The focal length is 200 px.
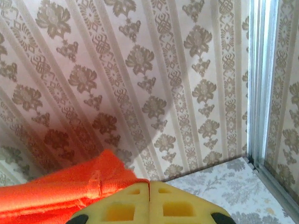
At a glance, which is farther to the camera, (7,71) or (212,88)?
(212,88)

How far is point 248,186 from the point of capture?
1.942 ft

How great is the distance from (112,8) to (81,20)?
67 millimetres

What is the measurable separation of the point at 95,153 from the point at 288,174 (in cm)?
55.7

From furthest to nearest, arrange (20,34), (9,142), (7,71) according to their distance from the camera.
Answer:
(9,142) > (7,71) > (20,34)

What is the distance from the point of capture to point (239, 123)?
62.0 centimetres

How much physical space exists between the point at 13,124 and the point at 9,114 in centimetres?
2.9

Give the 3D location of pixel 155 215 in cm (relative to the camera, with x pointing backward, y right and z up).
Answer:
(-6.1, 0.2, -3.3)

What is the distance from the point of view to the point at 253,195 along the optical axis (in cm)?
56.8

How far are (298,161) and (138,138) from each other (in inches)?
16.57

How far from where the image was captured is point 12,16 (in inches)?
14.82

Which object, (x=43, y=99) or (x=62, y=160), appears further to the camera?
(x=62, y=160)

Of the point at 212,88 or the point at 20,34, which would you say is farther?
the point at 212,88

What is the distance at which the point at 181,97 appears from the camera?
0.536m

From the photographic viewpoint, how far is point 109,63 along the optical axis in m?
0.457

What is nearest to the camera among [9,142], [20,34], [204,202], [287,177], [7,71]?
[204,202]

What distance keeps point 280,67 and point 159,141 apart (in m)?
0.362

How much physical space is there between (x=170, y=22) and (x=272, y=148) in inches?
18.69

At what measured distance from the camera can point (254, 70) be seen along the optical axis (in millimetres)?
512

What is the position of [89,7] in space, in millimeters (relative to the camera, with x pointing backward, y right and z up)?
(-392, -119, 206)

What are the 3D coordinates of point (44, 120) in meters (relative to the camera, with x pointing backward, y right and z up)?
(-0.503, -0.268, -0.023)

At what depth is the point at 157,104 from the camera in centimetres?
53.5

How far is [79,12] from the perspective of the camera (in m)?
0.394
